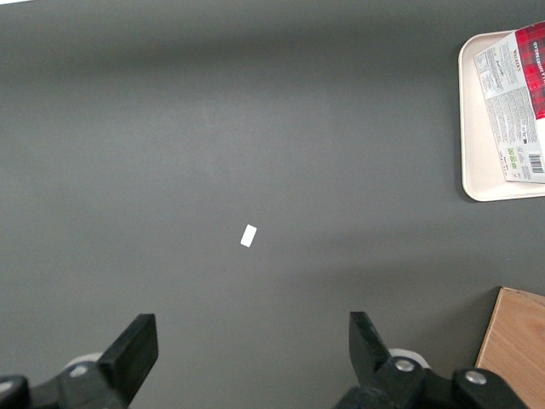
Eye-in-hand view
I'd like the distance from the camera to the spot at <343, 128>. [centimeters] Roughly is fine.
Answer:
approx. 54 cm
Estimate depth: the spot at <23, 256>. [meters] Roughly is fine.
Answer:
approx. 0.59 m
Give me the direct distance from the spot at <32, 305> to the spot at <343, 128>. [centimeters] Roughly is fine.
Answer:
approx. 64 cm
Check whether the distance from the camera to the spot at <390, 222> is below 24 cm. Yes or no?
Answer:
no
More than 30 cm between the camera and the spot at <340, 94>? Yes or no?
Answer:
yes
